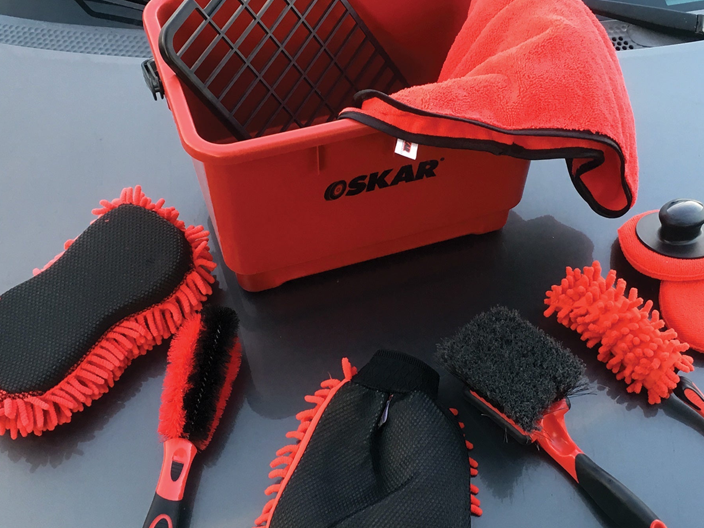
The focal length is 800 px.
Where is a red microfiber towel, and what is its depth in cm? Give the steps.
Location: (525, 87)
Edges: (450, 51), (632, 137)
Apparent size = sqrt((632 - 450)**2 + (137 - 51)**2) = 201 px
Real size ~ 18.2 cm
Depth = focal length * real size / apparent size = 800 * 18.2 / 201 = 72.4 cm
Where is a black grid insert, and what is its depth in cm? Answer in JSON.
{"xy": [276, 38], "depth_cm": 90.6}
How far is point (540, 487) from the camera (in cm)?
73.0
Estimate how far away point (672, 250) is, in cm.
82.6
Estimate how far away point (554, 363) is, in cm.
73.9
